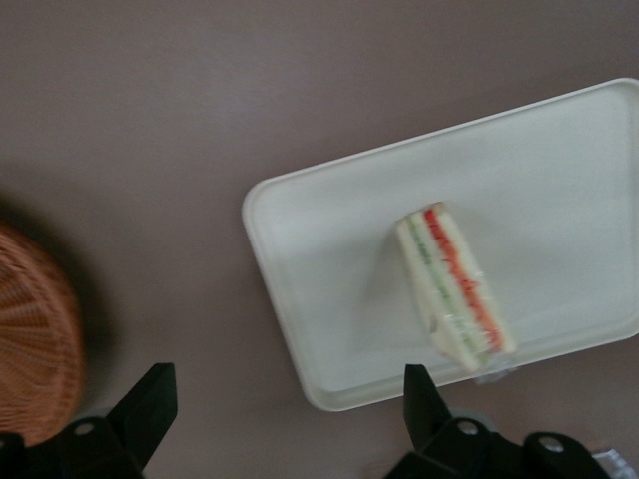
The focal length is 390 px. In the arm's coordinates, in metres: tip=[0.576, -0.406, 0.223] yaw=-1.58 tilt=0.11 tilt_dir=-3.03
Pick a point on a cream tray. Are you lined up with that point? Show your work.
Cream tray: at (329, 249)
Spot straight below the gripper: (304, 236)
Error right in the image ≈ 0.024 m
Error up in the image ≈ -0.014 m
Image right, in the arm's axes = (cos(yaw), sin(yaw)) = (cos(-1.58), sin(-1.58)) = (-0.009, -1.000)
Image up, in the arm's axes = (-sin(yaw), cos(yaw)) = (1.000, -0.009)
Move = error right × image right + error up × image up = 0.024 × (-0.009, -1.000) + (-0.014) × (1.000, -0.009) = (-0.014, -0.024) m
New position = tip + move = (0.576, -0.406) + (-0.014, -0.024) = (0.562, -0.430) m
Distance to move = √((-0.014)² + (-0.024)²) = 0.028 m
Lined up (within 0.02 m)? 0.028 ≥ 0.02, so no
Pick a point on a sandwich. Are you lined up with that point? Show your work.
Sandwich: at (458, 289)
Spot straight below the gripper: (304, 236)
Error right in the image ≈ 0.129 m
Error up in the image ≈ -0.032 m
Image right, in the arm's axes = (cos(yaw), sin(yaw)) = (cos(-1.58), sin(-1.58)) = (-0.009, -1.000)
Image up, in the arm's axes = (-sin(yaw), cos(yaw)) = (1.000, -0.009)
Move = error right × image right + error up × image up = 0.129 × (-0.009, -1.000) + (-0.032) × (1.000, -0.009) = (-0.033, -0.129) m
New position = tip + move = (0.576, -0.406) + (-0.033, -0.129) = (0.543, -0.535) m
Distance to move = √((-0.033)² + (-0.129)²) = 0.133 m
Lined up (within 0.02 m)? 0.133 ≥ 0.02, so no
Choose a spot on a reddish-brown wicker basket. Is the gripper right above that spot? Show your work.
Reddish-brown wicker basket: at (35, 339)
Spot straight below the gripper: (304, 236)
Error right in the image ≈ -0.272 m
Error up in the image ≈ -0.100 m
Image right, in the arm's axes = (cos(yaw), sin(yaw)) = (cos(-1.58), sin(-1.58)) = (-0.009, -1.000)
Image up, in the arm's axes = (-sin(yaw), cos(yaw)) = (1.000, -0.009)
Move = error right × image right + error up × image up = -0.272 × (-0.009, -1.000) + (-0.100) × (1.000, -0.009) = (-0.098, 0.273) m
New position = tip + move = (0.576, -0.406) + (-0.098, 0.273) = (0.478, -0.133) m
Distance to move = √((-0.098)² + 0.273²) = 0.290 m
Lined up (within 0.02 m)? 0.290 ≥ 0.02, so no
